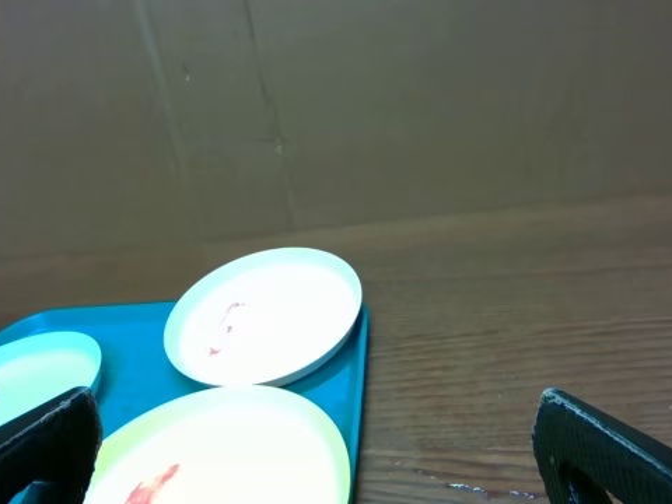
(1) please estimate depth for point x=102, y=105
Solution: 59.8 centimeters
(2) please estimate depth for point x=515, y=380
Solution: 33.8 centimeters
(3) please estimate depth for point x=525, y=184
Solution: 57.3 centimeters
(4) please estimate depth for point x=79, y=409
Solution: 8.6 centimeters
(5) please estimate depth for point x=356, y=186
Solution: 60.6 centimeters
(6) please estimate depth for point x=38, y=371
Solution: 42.6 centimeters
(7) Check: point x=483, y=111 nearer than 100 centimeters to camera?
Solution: yes
